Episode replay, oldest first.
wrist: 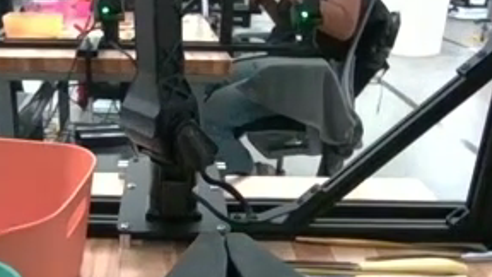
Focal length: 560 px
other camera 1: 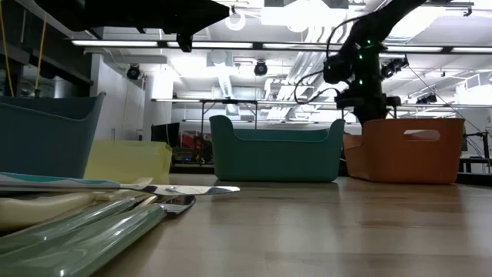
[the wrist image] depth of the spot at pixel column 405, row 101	374.8cm.
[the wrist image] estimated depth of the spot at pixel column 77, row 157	55.7cm.
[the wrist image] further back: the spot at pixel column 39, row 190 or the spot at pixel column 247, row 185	The spot at pixel column 247, row 185.
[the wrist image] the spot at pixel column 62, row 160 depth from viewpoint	56.4cm.
